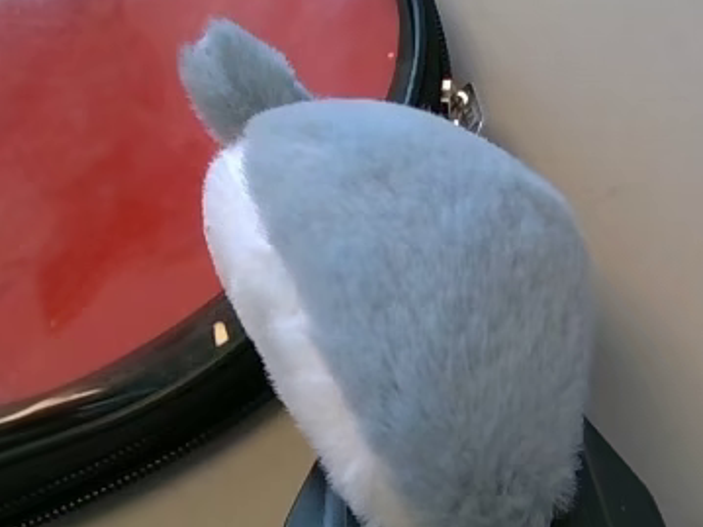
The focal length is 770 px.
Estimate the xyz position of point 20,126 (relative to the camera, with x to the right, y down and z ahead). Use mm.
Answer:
(-87, -36, 222)

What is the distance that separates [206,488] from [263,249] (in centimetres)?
8.2

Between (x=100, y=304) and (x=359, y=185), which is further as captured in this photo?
(x=100, y=304)

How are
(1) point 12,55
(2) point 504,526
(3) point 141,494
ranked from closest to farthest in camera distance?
1. (2) point 504,526
2. (3) point 141,494
3. (1) point 12,55

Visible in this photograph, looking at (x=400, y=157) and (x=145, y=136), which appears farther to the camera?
(x=145, y=136)

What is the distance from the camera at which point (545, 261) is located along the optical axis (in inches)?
4.09

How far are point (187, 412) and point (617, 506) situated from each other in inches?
3.93

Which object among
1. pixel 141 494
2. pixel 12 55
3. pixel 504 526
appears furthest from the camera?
pixel 12 55

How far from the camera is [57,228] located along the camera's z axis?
0.653 ft

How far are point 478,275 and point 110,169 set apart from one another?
13.1 centimetres

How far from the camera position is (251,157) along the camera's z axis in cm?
11.3

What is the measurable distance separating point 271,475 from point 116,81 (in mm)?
117

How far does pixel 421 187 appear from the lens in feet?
0.35

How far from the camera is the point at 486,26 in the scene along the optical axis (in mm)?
200

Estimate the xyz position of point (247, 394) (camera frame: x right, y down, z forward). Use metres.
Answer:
(-0.022, 0.028, 0.169)

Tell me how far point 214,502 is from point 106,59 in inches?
5.03

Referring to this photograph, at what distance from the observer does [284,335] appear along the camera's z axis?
0.10 meters

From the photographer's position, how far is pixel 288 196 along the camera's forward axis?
4.19 inches

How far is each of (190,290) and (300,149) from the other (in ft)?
0.24

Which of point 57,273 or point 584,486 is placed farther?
point 57,273

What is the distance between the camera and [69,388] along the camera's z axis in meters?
0.17

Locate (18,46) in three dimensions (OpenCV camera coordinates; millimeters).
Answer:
(-94, -61, 240)

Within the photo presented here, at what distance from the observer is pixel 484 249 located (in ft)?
0.33
